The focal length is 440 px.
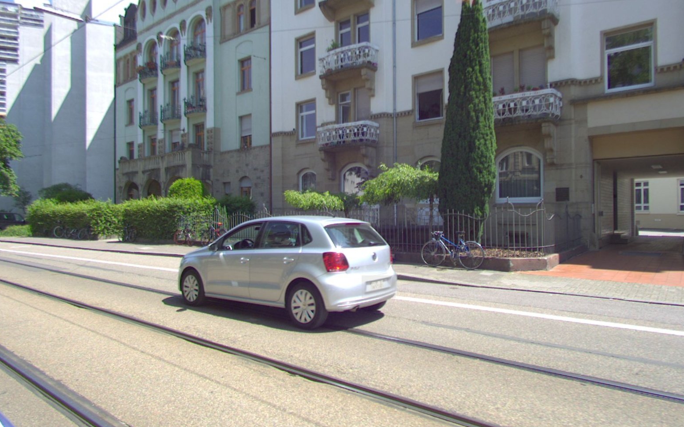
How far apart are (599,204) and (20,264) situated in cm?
1962

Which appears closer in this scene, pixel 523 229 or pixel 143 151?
pixel 523 229

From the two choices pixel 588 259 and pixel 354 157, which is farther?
pixel 354 157

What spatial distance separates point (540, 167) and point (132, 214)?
19.5 metres

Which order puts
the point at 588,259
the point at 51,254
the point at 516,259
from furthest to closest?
the point at 51,254 > the point at 588,259 > the point at 516,259

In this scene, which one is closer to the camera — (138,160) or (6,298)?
(6,298)

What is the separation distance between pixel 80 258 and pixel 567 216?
17547mm

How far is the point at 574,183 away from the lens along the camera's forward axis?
15.0 meters

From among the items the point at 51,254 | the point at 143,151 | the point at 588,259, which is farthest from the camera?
the point at 143,151

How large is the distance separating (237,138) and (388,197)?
52.4ft

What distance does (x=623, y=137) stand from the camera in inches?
585

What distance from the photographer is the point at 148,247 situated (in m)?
20.6

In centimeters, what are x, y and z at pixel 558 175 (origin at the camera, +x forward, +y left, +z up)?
(1526, -756, 129)

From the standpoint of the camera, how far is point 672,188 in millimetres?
32471

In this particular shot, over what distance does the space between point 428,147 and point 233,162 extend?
44.3 feet

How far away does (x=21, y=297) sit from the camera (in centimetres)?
817

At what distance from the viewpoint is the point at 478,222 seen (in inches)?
471

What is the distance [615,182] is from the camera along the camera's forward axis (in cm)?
2034

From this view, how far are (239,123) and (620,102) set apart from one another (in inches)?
802

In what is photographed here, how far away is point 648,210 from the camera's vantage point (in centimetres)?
3413

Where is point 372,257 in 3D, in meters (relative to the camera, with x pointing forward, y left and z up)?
(5.07, -0.36, -0.49)

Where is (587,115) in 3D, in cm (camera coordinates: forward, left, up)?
(1474, -833, 325)

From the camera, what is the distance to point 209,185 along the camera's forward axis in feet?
91.7
